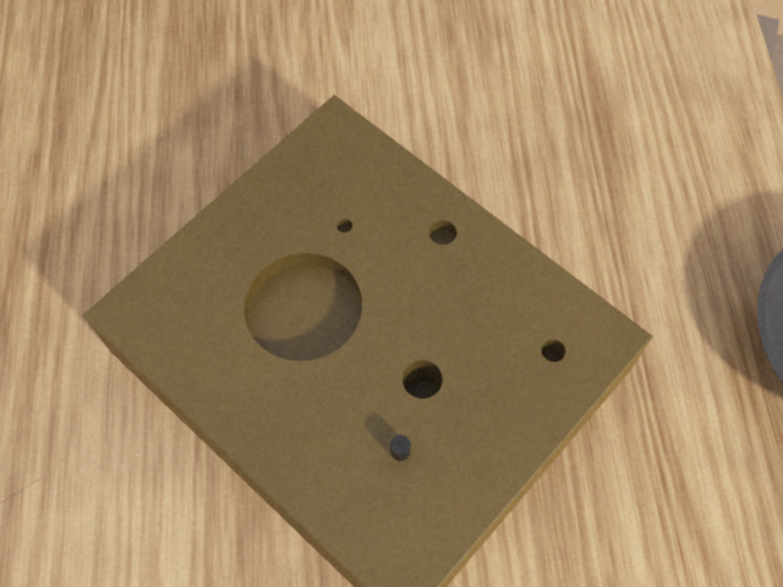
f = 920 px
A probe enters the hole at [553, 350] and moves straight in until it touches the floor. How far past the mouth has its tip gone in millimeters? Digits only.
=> 11
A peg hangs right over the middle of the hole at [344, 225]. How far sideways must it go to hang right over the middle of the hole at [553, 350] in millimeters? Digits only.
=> 89
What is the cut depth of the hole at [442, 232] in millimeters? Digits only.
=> 7
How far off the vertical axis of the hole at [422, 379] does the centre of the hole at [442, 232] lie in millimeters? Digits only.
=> 58
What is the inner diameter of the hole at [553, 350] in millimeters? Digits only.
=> 8
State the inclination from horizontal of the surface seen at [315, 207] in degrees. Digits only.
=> 0
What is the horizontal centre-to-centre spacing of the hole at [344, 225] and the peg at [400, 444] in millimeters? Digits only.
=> 88
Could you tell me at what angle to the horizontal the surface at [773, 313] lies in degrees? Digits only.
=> 48
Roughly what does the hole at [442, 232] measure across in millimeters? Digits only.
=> 10
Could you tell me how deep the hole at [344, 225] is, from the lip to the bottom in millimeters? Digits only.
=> 5
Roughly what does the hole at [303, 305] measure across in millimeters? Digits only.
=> 42
